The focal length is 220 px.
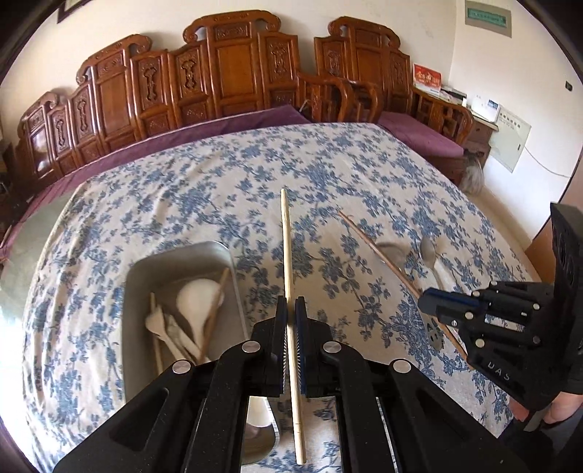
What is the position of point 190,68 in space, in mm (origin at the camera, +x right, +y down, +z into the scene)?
(-527, -932, 796)

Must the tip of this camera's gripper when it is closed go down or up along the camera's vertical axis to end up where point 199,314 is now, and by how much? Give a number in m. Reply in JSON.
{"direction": "down", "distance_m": 0.033}

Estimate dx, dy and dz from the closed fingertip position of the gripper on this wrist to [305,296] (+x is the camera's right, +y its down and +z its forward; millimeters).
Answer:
(16, 19, 113)

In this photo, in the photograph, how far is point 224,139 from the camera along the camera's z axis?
52.2 centimetres

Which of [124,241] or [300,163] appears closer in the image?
[124,241]

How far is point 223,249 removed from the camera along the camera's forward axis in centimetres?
21.9

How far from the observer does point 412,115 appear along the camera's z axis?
3.846ft

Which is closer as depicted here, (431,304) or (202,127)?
(431,304)

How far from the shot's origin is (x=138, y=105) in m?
0.812

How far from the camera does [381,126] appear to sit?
848 mm

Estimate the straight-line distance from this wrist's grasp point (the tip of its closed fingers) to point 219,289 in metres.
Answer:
0.125

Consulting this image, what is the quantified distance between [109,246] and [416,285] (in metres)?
0.469

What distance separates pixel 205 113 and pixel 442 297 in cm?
125.6

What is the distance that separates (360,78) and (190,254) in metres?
1.416

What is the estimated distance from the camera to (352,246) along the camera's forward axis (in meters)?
0.291

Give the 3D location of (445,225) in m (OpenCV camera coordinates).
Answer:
(0.268, -0.039, 0.324)

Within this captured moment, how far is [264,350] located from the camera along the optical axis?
80 millimetres

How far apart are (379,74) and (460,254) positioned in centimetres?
136.6

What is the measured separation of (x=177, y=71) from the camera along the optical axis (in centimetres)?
78.3

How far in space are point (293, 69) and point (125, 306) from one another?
1299mm

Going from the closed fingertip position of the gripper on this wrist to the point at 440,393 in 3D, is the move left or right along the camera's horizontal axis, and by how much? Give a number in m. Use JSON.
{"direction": "right", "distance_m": 0.047}

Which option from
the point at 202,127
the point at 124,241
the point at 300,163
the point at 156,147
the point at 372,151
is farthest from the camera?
the point at 202,127

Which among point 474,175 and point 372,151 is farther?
point 474,175

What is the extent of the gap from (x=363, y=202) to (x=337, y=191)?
0.049 m

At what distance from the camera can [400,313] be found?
227 millimetres

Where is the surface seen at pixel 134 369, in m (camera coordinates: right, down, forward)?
(-0.144, 0.112, 0.145)

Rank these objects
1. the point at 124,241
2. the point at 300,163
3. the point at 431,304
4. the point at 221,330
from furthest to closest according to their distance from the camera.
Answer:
the point at 300,163 > the point at 124,241 > the point at 221,330 > the point at 431,304
